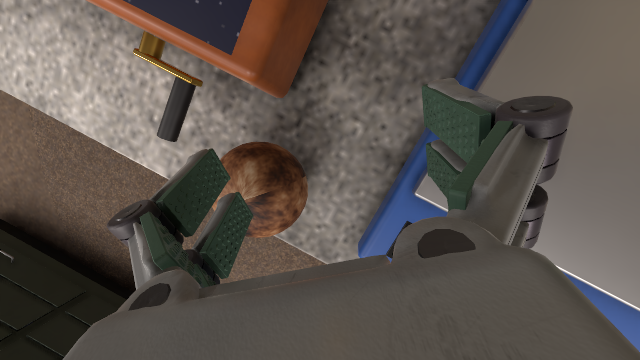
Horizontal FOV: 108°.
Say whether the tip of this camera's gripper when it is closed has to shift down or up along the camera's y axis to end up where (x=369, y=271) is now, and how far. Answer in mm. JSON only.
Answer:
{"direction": "down", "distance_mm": 23}

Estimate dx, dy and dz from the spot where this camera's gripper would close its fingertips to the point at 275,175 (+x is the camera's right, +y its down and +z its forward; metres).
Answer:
(-0.035, 0.006, 0.046)

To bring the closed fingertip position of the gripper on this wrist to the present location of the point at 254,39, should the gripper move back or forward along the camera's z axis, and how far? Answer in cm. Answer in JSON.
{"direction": "forward", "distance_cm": 2.2}

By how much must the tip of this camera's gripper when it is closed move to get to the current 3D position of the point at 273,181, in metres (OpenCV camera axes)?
(-0.036, 0.010, 0.044)

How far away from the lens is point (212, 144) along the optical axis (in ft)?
0.859

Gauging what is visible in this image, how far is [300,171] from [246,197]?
0.163ft

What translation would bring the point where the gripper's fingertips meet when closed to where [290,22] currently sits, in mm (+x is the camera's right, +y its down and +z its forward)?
(-22, -99, 34)

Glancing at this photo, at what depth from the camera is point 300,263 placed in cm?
122.1

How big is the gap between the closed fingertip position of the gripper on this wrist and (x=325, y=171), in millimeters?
122

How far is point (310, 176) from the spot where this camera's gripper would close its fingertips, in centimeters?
12.6

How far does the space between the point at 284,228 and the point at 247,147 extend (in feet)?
0.236

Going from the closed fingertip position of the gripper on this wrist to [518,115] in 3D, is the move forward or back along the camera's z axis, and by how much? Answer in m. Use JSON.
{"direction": "back", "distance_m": 0.067}

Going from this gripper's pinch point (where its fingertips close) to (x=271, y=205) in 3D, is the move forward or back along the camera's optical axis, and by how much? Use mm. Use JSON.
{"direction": "forward", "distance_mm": 44}

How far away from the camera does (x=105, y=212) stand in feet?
4.332

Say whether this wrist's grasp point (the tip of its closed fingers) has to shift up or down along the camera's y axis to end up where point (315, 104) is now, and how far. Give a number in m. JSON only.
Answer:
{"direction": "up", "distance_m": 0.068}

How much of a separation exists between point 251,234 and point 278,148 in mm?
72

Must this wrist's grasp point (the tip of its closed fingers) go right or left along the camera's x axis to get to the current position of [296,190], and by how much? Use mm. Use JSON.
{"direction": "left", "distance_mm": 20}

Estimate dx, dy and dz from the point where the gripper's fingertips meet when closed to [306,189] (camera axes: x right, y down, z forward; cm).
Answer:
(-1.3, 1.7, 7.2)

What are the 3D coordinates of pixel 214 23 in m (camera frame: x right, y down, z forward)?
(-0.068, -0.101, 0.152)

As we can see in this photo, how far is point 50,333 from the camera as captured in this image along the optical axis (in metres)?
1.002
